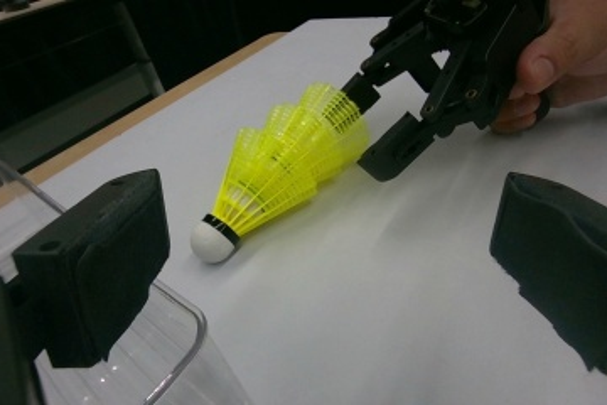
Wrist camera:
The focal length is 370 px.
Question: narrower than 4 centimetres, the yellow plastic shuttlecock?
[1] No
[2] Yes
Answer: [1]

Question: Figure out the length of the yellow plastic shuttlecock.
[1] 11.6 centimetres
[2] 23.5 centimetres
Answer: [1]

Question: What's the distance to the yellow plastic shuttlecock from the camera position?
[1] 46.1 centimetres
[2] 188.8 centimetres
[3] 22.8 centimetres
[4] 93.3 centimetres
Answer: [3]

